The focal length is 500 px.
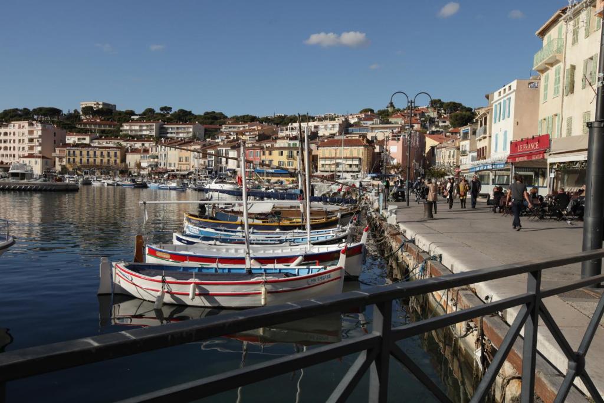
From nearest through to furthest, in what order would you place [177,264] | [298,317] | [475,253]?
[298,317] → [475,253] → [177,264]

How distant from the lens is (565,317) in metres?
7.17

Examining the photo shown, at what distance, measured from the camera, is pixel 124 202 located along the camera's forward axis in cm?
6344

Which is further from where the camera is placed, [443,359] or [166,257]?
[166,257]

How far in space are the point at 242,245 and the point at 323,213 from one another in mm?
16740

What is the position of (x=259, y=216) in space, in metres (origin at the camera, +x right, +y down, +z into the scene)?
(-2.64, 0.92, 31.52)

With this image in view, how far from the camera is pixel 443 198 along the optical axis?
48.8m

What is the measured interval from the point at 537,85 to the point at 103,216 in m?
37.0

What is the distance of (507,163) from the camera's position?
33062mm

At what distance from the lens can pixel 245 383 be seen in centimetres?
191

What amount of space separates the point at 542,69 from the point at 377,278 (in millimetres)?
23482

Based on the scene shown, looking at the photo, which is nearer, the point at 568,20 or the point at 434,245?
the point at 434,245

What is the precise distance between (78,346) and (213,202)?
1687 cm

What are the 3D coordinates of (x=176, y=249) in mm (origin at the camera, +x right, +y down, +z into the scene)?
(-4390, 1673, 17641)

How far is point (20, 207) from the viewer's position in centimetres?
5234

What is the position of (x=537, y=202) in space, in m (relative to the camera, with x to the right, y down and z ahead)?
(10.68, 0.05, 22.83)

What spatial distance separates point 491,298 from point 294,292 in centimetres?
603

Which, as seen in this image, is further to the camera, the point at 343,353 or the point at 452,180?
the point at 452,180

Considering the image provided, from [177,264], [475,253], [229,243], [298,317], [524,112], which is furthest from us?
[524,112]

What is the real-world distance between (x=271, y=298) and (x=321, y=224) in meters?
15.1

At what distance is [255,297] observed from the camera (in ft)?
44.4

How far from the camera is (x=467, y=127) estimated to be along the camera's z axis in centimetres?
6856

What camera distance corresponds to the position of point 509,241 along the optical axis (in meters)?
15.4
